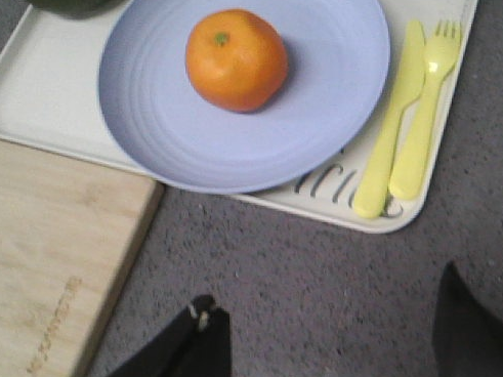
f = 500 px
The orange: how wide? A rough figure will do. -> Approx. 7 cm
